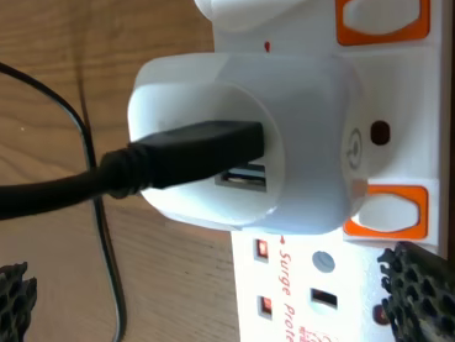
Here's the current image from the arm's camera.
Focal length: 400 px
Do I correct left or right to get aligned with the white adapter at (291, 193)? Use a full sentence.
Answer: From the hand's current position, the white adapter at (291, 193) is to the right.
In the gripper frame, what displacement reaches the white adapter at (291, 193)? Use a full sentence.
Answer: It's 0.023 m to the right, 0.023 m up and 0.005 m forward.
